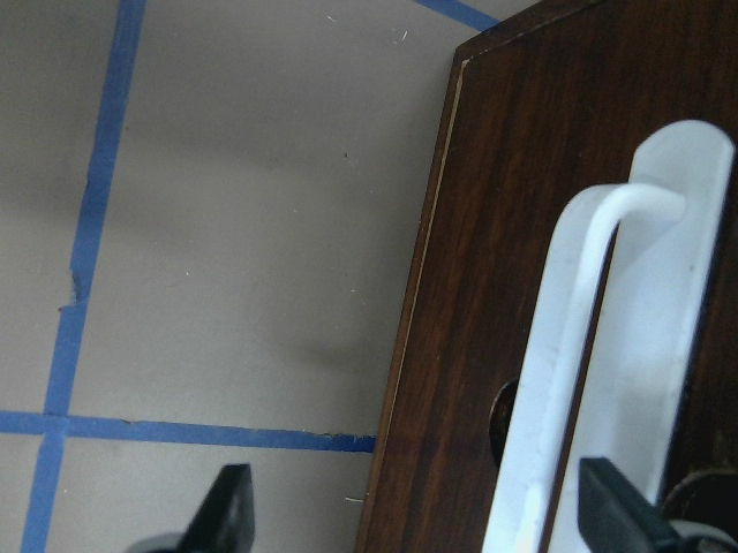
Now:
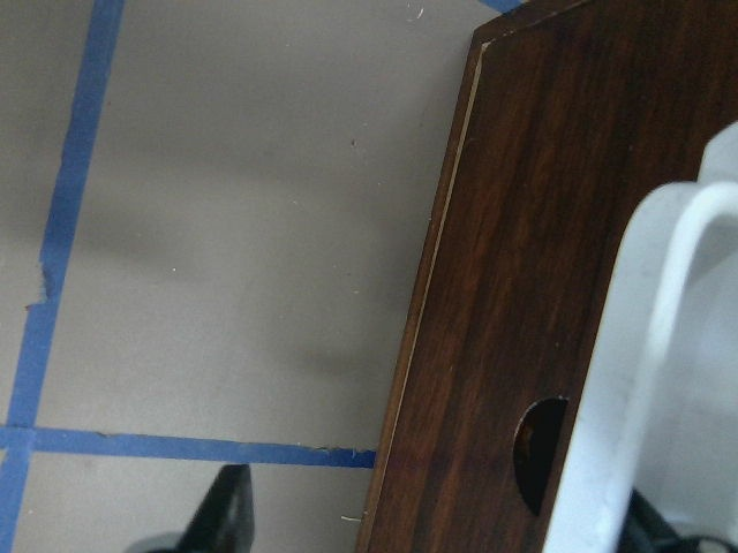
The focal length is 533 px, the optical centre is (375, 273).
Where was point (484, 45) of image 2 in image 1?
[464, 62]
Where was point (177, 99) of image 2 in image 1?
[186, 122]
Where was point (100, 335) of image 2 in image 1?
[124, 333]
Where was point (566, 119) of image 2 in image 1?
[531, 129]
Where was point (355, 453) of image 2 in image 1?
[356, 438]
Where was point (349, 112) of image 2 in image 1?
[342, 127]
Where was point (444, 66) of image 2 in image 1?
[429, 82]
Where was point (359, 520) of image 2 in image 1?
[361, 500]
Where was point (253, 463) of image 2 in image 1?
[261, 450]
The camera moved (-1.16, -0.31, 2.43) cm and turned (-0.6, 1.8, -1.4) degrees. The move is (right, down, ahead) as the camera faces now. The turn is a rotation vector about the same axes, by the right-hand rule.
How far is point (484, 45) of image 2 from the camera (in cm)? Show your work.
Same point in image 1: (464, 62)
Lens distortion: small
Corrected for the turn = (464, 62) rotated by (0.6, -1.8, 1.4) degrees = (452, 59)
Disparity in x = 452 − 484 = -32 px
Pixels from centre = 452 − 375 = 77 px
Depth = (focal length × move right − pixels from centre × move ahead) ÷ disparity = (533 × (-1.16) − 77 × 2.43) ÷ (-32) = (-618.28 − 187.11) ÷ (-32) = -805.39 ÷ (-32) = 25.2 cm
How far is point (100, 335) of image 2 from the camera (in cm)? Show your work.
Same point in image 1: (124, 333)
Lens distortion: small
Corrected for the turn = (124, 333) rotated by (0.6, -1.8, 1.4) degrees = (102, 322)
Disparity in y = 322 − 335 = -13 px
Pixels from centre = 322 − 273 = 49 px
Depth = (focal length × move down − pixels from centre × move ahead) ÷ disparity = (533 × (-0.31) − 49 × 2.43) ÷ (-13) = (-165.23 − 119.07) ÷ (-13) = -284.3 ÷ (-13) = 21.9 cm
